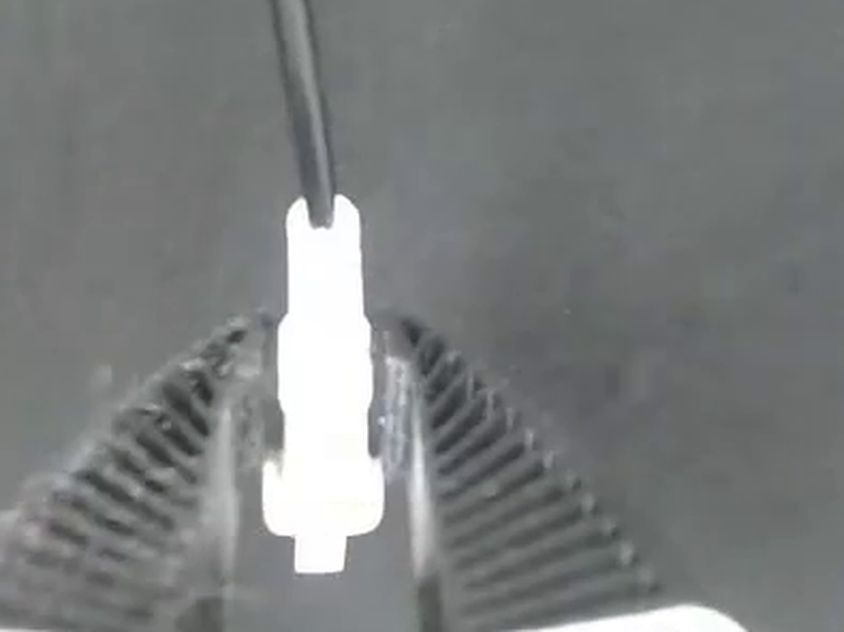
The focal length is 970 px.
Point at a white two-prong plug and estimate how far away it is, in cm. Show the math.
Pixel: (321, 408)
Opposite edges: (323, 227), (323, 573)
Size in pixels = 573 − 227 = 346 px
True size ≈ 4.7 cm
Distance from the camera = focal length × true size ÷ size in pixels = 970 × 4.7 ÷ 346 = 13.2 cm
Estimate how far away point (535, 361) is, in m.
0.212
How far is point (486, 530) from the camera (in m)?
0.091
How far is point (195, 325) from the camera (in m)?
0.199
